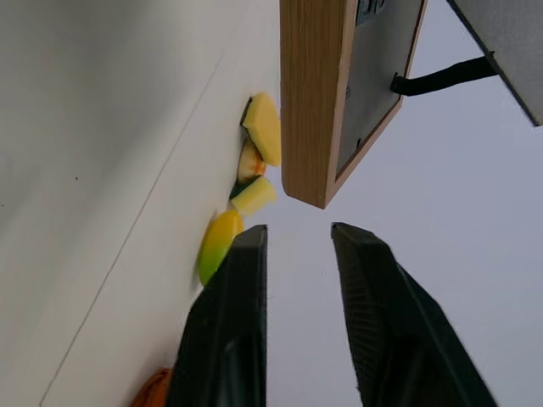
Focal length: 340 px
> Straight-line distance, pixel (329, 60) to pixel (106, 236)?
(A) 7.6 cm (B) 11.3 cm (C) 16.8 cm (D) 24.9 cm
(C) 16.8 cm
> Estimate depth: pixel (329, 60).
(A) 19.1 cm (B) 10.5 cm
(B) 10.5 cm
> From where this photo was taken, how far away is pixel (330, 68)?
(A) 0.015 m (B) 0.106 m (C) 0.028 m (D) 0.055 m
(B) 0.106 m
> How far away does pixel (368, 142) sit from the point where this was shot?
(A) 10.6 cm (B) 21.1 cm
(B) 21.1 cm
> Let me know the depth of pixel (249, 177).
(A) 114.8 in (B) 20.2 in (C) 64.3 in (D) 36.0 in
(B) 20.2 in
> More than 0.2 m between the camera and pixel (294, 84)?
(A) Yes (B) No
(B) No
